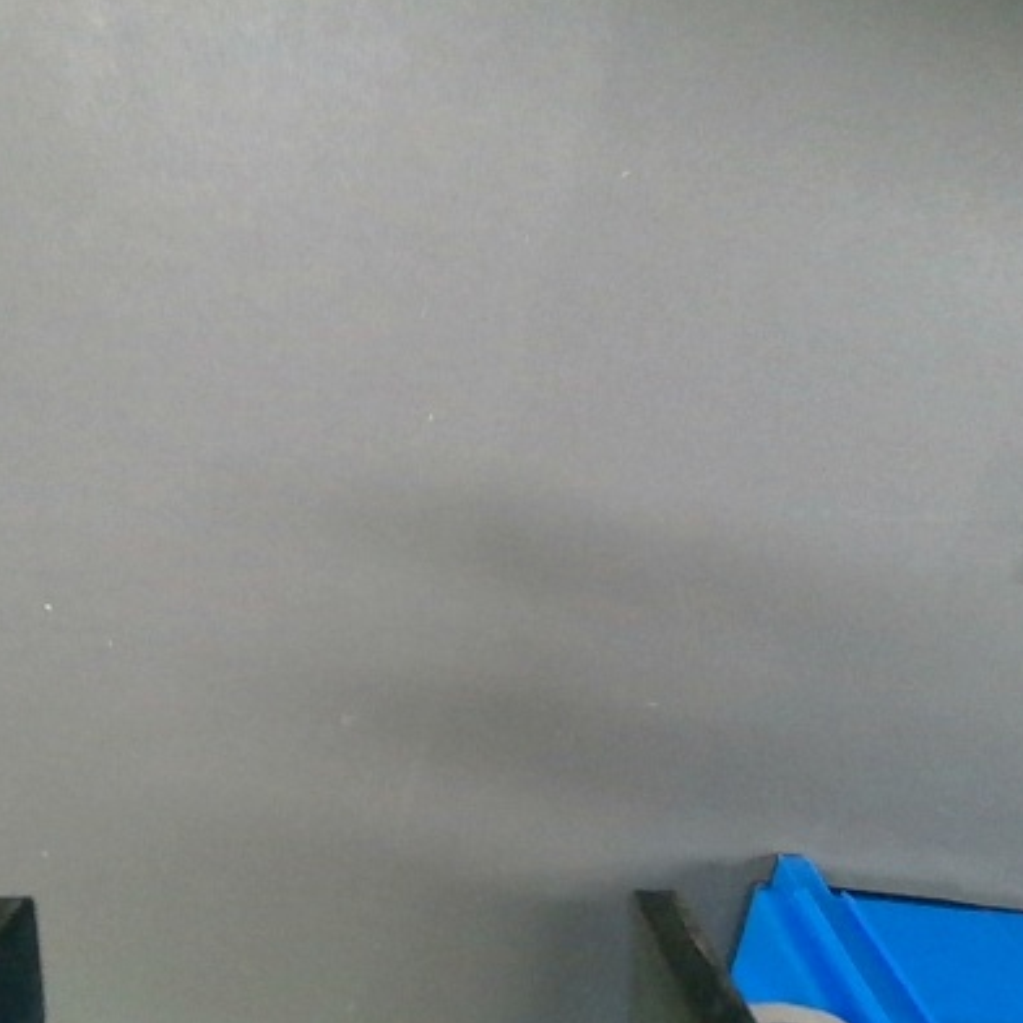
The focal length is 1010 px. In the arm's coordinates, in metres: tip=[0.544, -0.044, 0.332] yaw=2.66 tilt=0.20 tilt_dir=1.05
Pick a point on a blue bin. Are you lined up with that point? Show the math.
Blue bin: pixel (946, 985)
Spot straight below the gripper: (383, 509)
Offset right in the image ~ 0.261 m
Offset up in the image ~ -0.214 m
Image right, in the arm's axes = (cos(yaw), sin(yaw)) = (cos(2.66), sin(2.66)) = (-0.886, 0.463)
Image up, in the arm's axes = (-sin(yaw), cos(yaw)) = (-0.463, -0.886)
Move = offset right * image right + offset up * image up = 0.261 * (-0.886, 0.463) + (-0.214) * (-0.463, -0.886) = (-0.132, 0.310) m
Target = tip + move = (0.544, -0.044) + (-0.132, 0.310) = (0.412, 0.266) m
Distance to move = sqrt((-0.132)**2 + 0.310**2) = 0.337 m
Lined up (within 0.02 m)? 0.337 >= 0.02, so no
